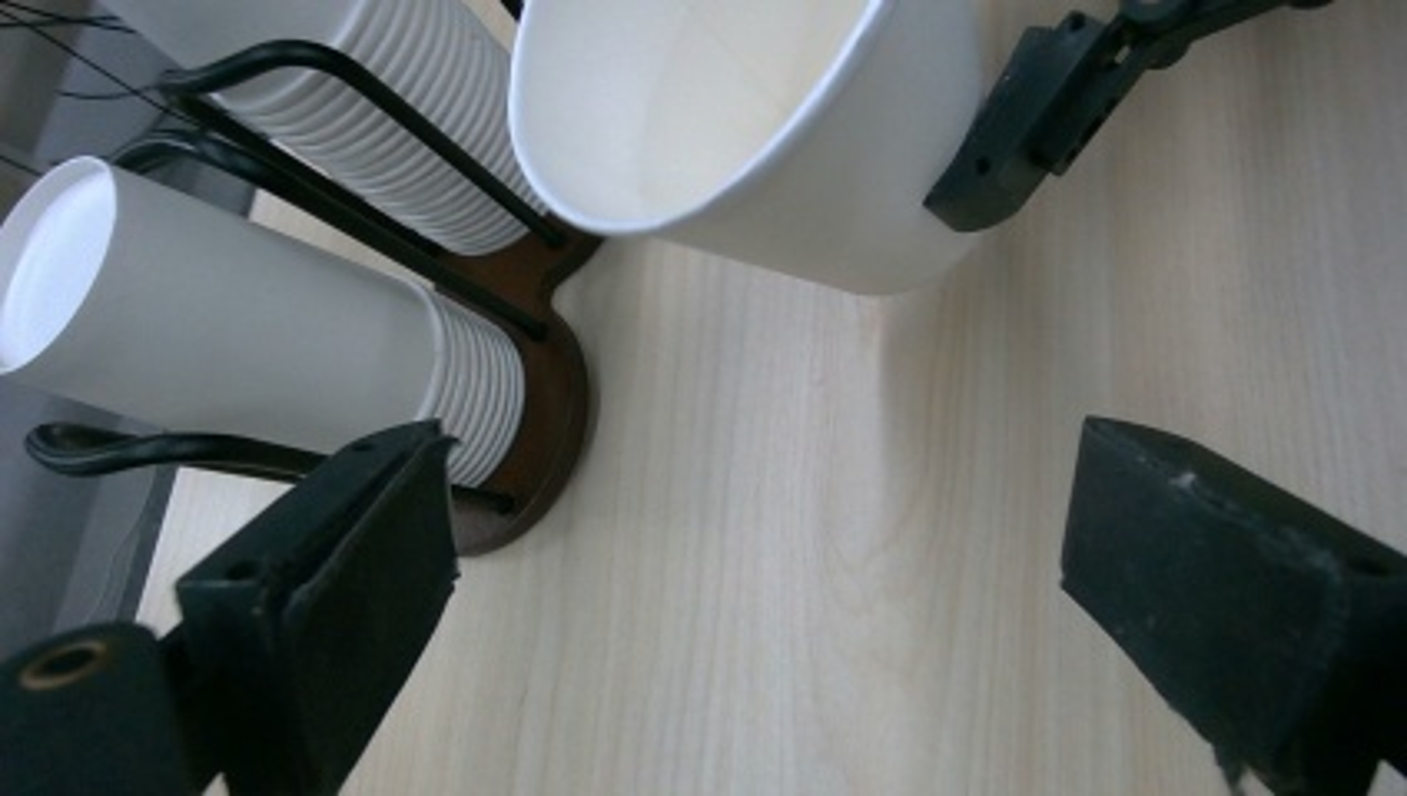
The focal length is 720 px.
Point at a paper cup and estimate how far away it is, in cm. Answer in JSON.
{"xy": [735, 124], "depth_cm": 15.3}
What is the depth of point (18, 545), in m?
1.45
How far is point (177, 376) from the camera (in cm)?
16.8
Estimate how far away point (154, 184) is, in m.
0.17
